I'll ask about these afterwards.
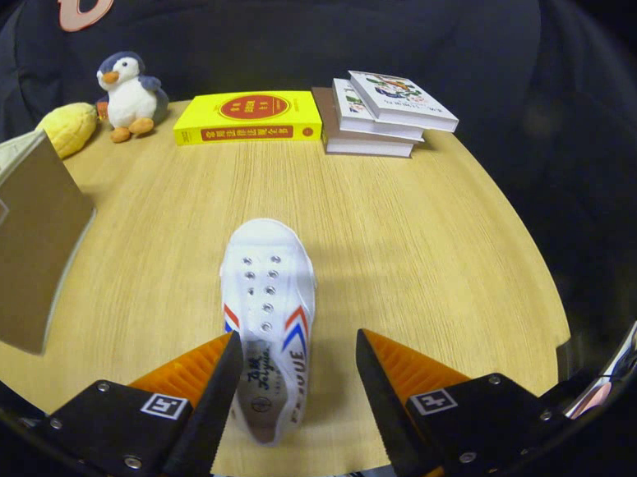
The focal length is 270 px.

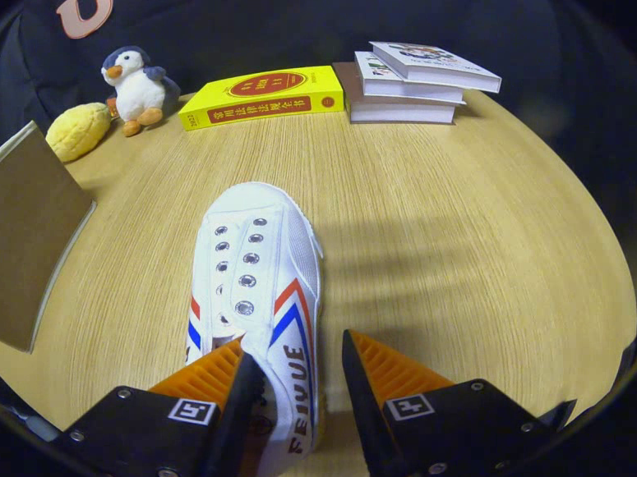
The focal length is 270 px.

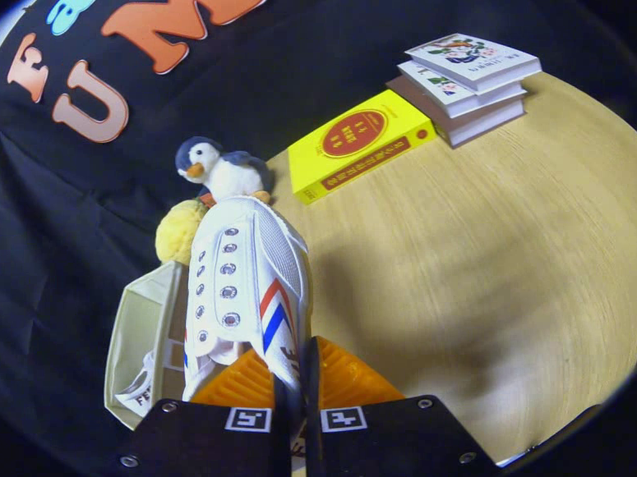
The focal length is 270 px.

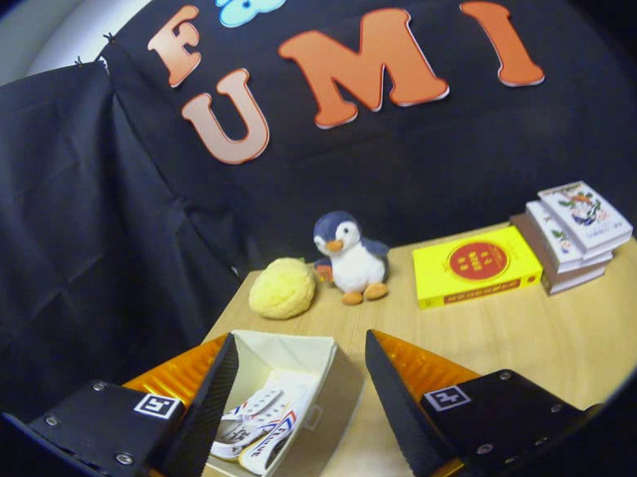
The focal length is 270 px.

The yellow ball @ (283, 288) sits 0.577 m from the camera.
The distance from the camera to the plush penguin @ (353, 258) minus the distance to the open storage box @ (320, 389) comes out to 0.297 m.
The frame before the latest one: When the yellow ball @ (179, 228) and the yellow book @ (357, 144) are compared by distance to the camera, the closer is the yellow book.
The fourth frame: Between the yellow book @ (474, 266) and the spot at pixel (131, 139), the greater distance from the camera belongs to the spot at pixel (131, 139).
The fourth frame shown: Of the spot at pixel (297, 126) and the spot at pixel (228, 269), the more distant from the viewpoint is the spot at pixel (228, 269).
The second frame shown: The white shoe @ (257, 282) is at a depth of 0.131 m.
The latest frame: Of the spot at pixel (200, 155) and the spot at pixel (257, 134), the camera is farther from the spot at pixel (200, 155).
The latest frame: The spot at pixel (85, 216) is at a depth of 0.677 m.
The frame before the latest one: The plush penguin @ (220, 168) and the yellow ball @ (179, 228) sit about 0.174 m from each other.
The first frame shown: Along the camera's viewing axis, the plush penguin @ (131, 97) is 0.352 m out.
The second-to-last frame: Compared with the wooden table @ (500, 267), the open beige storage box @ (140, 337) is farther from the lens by 0.081 m.
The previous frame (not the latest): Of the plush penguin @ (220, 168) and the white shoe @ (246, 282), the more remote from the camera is the plush penguin.
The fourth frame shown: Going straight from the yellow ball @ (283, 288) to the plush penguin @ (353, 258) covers 0.169 m.
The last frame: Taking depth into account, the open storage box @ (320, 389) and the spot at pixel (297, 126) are 0.686 m apart.
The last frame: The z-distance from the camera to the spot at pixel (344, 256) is 0.558 m.
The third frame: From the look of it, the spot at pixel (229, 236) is 0.150 m from the camera.
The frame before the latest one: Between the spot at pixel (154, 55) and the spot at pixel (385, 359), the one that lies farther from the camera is the spot at pixel (154, 55).
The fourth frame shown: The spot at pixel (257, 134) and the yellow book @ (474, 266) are 0.692 m apart.
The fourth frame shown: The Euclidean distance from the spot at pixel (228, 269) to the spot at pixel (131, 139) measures 0.752 m.
